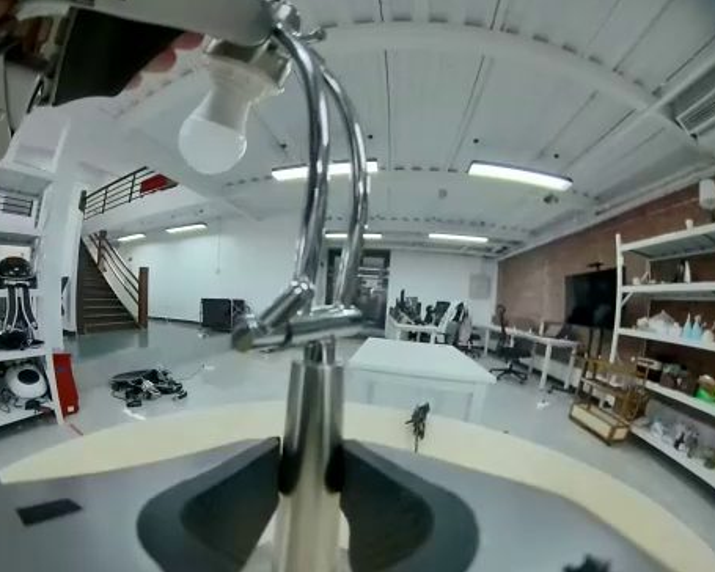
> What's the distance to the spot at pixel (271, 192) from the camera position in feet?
12.4 ft
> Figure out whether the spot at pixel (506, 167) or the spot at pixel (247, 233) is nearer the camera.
the spot at pixel (506, 167)
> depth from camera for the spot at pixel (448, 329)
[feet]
12.8 ft
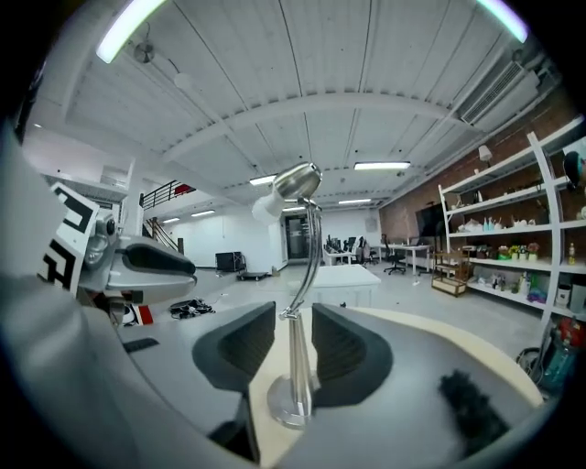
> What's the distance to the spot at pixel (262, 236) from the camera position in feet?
16.0 ft
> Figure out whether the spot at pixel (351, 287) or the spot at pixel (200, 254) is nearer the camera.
the spot at pixel (351, 287)
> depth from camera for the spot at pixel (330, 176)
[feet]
12.1 ft
